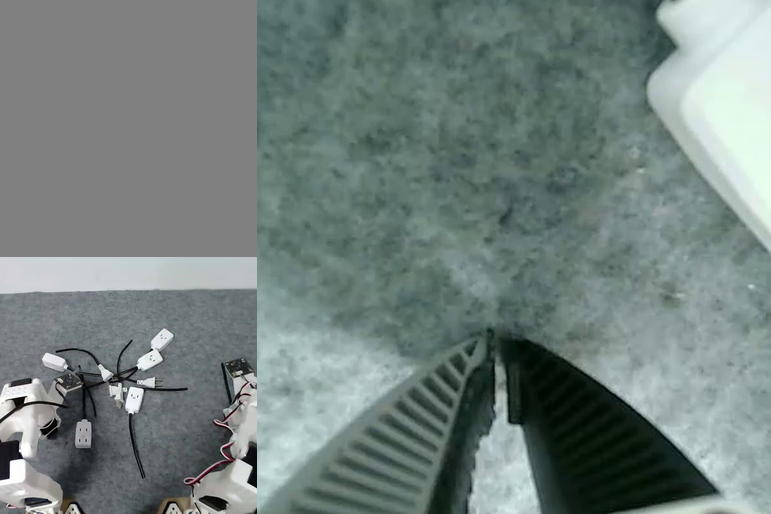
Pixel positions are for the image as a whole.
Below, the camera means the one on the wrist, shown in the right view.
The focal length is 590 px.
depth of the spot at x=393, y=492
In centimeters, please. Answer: The spot at x=393, y=492 sits about 7.9 centimeters away.
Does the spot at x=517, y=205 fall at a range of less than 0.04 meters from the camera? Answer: No
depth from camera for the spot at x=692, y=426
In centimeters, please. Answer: 12.6 centimeters.
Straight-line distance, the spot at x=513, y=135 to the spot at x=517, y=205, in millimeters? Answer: The distance is about 12 millimeters.
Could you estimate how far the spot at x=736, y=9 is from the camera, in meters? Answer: Roughly 0.074 meters from the viewpoint.
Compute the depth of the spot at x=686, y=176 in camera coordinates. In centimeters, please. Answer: The camera is 9.6 centimeters from the spot at x=686, y=176.
